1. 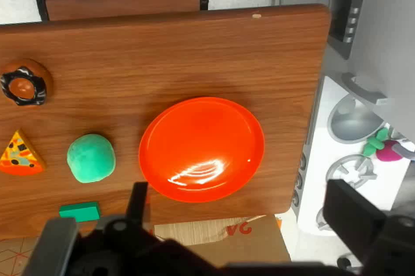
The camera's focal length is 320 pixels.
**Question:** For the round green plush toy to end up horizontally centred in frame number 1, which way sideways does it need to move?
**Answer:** Right

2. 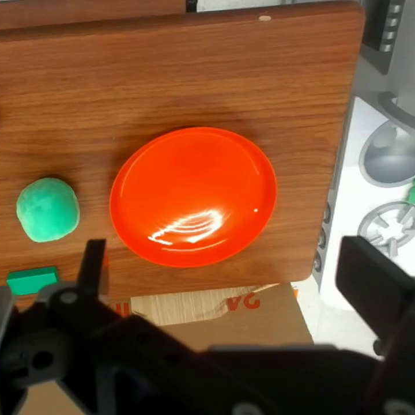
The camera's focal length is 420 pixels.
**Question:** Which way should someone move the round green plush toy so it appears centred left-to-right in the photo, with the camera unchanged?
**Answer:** Right

